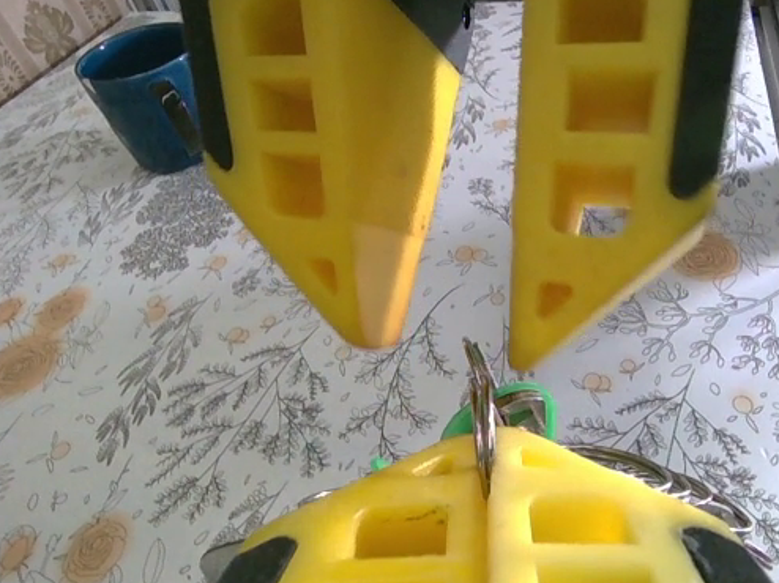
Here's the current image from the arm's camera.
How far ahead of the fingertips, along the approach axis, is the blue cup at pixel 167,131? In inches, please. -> 14.4 inches from the fingertips.
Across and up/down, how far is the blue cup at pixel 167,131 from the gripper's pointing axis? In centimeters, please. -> Move the gripper 22.9 centimeters left and 5.2 centimeters down.
